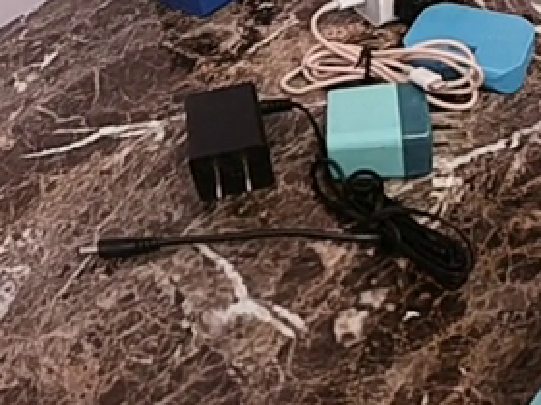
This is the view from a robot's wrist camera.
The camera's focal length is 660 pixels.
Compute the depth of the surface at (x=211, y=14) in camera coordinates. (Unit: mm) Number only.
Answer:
418
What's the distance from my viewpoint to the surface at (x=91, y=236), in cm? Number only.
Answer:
29.5
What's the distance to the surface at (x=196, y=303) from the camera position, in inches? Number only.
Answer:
10.2
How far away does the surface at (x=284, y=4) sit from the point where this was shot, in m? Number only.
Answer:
0.412
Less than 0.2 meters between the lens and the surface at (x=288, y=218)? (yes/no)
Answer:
No.
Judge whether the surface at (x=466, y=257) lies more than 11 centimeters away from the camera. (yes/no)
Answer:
Yes.
